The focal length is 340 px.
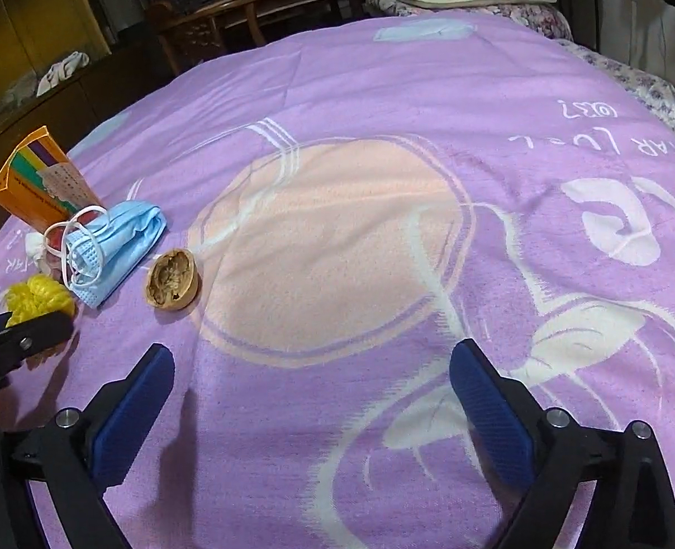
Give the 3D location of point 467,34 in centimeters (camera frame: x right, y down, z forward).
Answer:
(17.8, -30.6, 34.5)

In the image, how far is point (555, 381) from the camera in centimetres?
9.2

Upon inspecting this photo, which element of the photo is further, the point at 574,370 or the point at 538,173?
the point at 538,173

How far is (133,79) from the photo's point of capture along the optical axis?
3.142 ft

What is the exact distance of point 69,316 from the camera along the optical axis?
0.514 feet

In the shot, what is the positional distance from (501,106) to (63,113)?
94.9 cm

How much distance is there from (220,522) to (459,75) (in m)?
0.341

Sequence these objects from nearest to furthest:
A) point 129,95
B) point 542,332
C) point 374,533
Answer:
point 374,533
point 542,332
point 129,95

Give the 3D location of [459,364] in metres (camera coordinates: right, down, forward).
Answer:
(0.038, 0.028, 0.100)

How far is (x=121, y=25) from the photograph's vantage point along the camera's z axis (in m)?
1.823

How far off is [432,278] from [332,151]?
0.121 m

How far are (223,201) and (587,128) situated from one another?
0.825 ft

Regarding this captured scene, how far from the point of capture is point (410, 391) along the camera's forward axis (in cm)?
10.7

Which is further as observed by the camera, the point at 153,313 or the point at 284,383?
the point at 153,313

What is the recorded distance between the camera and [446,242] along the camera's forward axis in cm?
13.9

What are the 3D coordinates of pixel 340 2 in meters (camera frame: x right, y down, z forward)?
(0.064, -2.061, 2.023)

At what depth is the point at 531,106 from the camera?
0.663ft

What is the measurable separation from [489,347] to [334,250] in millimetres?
80

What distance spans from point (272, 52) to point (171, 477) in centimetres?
55.0

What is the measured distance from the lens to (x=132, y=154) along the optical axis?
33.2 cm

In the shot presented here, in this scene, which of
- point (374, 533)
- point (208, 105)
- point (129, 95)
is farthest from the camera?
point (129, 95)

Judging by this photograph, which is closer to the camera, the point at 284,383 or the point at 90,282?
the point at 284,383

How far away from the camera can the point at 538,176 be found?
15.6cm
